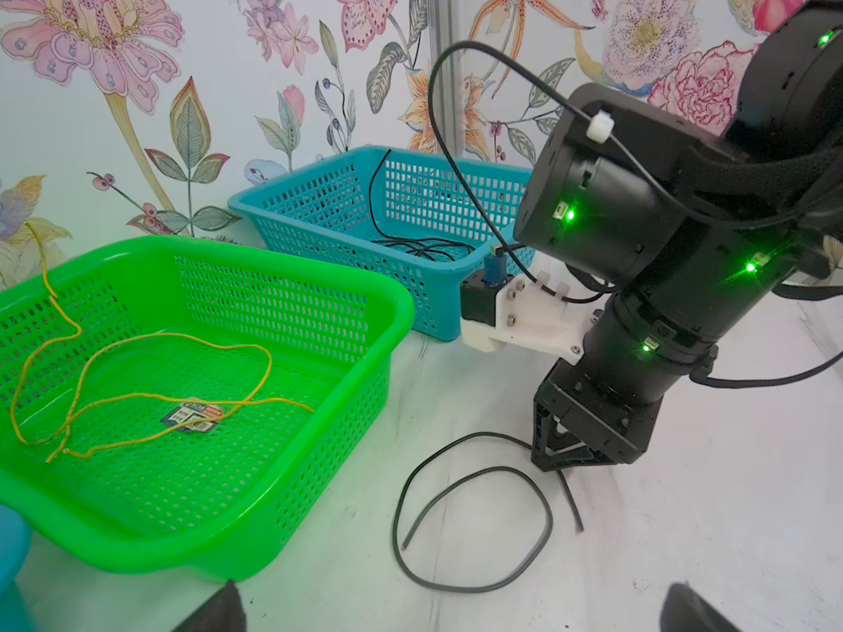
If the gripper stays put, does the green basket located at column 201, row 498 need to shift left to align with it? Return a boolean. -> False
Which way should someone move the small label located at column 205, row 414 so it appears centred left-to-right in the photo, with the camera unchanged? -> Right
